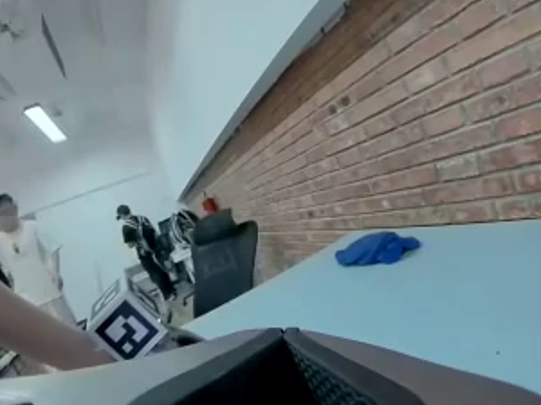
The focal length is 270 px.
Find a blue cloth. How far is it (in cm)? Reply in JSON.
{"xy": [381, 245], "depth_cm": 61.3}
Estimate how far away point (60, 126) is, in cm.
338.2
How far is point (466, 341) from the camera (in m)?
0.282
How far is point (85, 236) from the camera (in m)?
3.998
